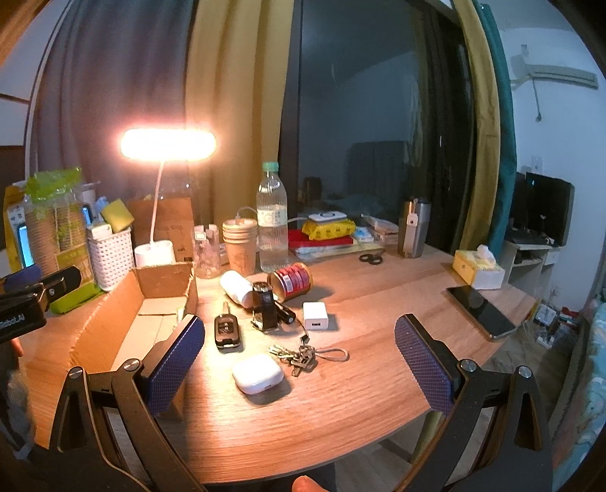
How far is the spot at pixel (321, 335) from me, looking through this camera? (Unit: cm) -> 31.5 cm.
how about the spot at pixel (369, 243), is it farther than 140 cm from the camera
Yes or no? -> No
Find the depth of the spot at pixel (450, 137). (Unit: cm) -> Roughly 91.5 cm from the viewpoint.
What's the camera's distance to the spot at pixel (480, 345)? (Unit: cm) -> Approximately 24.8 cm.
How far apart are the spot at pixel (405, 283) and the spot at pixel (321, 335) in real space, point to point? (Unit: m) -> About 0.240 m, straight-line.
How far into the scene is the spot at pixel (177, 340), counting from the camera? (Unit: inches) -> That's 3.1 in.
